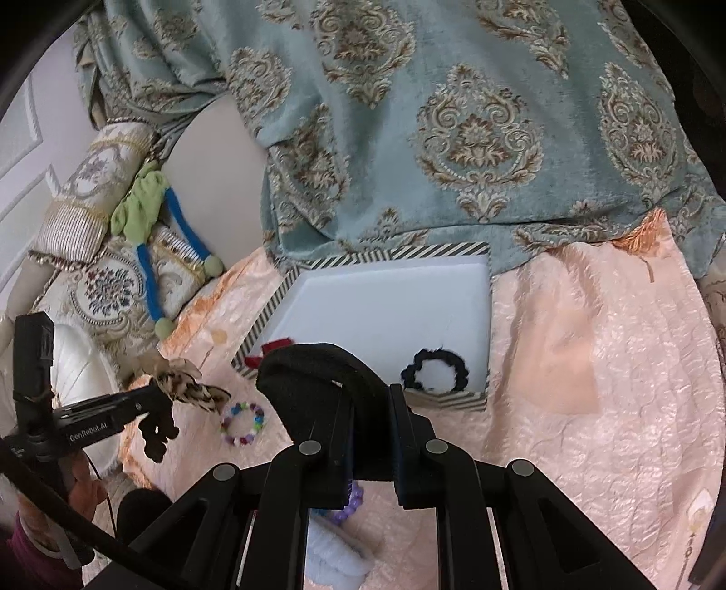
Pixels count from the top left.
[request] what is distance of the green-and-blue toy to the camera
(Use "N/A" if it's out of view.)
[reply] 685 millimeters
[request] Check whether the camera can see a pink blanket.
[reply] yep
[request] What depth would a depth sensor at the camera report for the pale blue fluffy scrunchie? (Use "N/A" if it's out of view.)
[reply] 146 millimeters
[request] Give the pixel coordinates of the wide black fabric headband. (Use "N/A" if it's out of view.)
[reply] column 318, row 368
